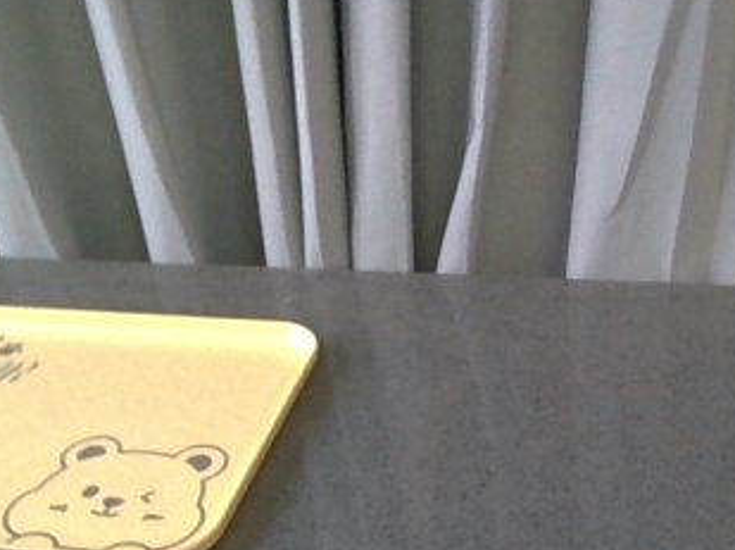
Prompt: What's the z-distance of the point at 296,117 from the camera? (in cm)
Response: 68.3

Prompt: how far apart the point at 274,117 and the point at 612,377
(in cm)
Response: 29.2

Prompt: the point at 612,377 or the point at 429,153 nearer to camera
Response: point at 612,377

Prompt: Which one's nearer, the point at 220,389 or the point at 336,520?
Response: point at 336,520

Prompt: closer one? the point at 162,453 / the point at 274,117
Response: point at 162,453

